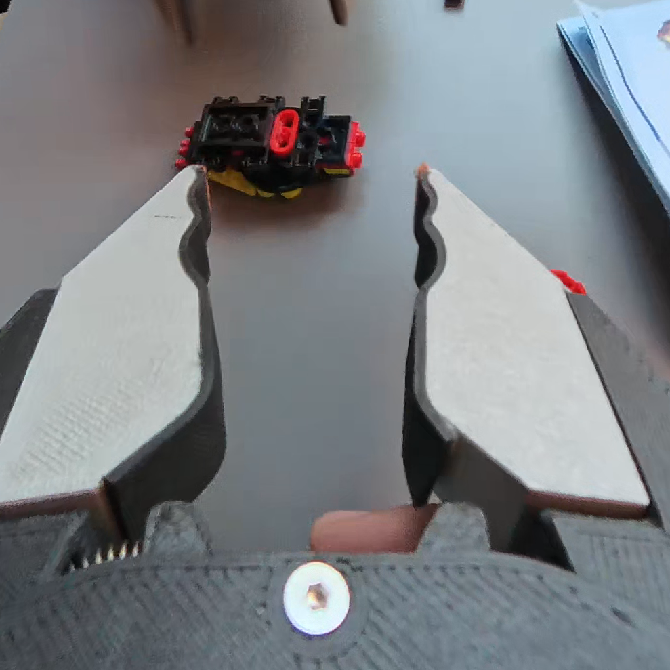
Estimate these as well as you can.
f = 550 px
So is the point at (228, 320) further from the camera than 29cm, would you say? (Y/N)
N
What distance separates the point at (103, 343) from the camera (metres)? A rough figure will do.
Roughly 0.08m.
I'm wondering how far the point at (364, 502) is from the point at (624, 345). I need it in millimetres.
~89mm
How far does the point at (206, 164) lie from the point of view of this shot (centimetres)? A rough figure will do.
That's 17cm.
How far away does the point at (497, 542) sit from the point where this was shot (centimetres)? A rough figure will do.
Somewhere near 7cm.
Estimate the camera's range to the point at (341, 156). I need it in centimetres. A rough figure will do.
Estimated at 16cm.
